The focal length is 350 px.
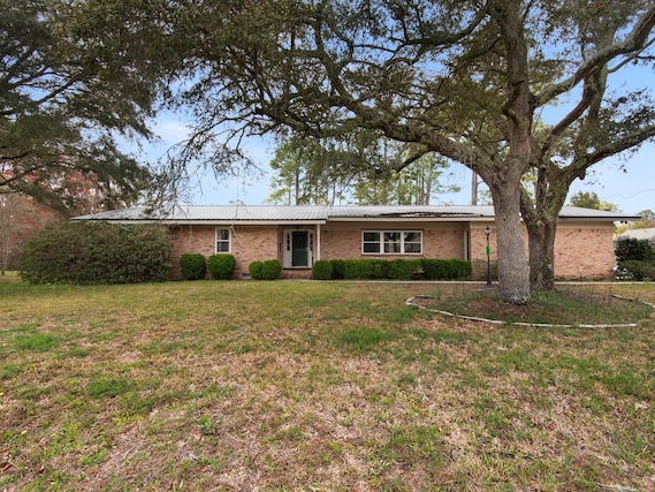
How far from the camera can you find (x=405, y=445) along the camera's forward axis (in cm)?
243

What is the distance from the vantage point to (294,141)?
6.49 meters

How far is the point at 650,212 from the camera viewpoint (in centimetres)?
4904

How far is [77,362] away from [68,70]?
8.36 metres

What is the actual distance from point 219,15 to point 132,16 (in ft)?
3.33

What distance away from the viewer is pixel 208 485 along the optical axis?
206 centimetres

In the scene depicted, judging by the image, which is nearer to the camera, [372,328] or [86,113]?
[372,328]

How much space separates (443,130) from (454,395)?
6.03 metres

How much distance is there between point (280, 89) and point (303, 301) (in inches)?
179

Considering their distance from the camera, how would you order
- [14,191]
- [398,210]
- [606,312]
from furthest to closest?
[398,210], [14,191], [606,312]

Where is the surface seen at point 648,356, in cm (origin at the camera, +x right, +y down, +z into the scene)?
(384, 132, 415)

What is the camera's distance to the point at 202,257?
46.2 ft

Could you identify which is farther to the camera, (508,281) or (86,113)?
(86,113)

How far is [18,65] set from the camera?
330 inches

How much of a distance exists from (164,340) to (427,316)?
433 cm

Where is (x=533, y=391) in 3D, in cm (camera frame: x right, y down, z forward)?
(192, 135, 323)

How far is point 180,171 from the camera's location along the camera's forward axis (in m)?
6.30

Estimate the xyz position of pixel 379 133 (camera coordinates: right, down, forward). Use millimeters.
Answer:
(1044, -2271, 7002)

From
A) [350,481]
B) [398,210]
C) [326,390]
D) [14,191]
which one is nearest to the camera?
[350,481]

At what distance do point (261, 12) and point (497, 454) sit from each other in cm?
510

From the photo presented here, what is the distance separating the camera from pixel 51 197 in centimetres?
1194

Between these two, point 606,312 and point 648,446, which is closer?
point 648,446

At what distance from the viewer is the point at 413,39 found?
597cm
